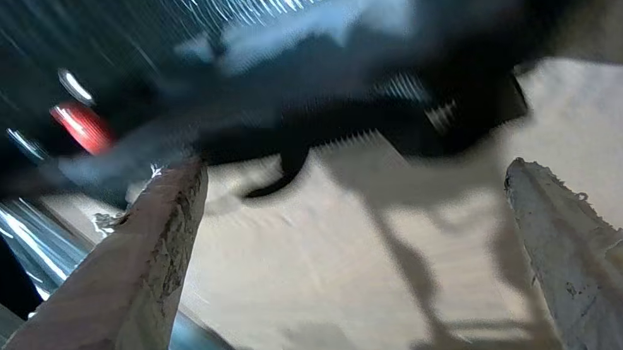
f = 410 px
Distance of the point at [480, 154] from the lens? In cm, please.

23.8 cm

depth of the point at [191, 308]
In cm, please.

52.3 cm

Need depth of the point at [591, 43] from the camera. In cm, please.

18.5 cm

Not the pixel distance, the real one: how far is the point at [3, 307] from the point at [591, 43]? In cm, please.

67.5 cm

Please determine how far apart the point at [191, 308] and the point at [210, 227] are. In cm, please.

19.0 cm

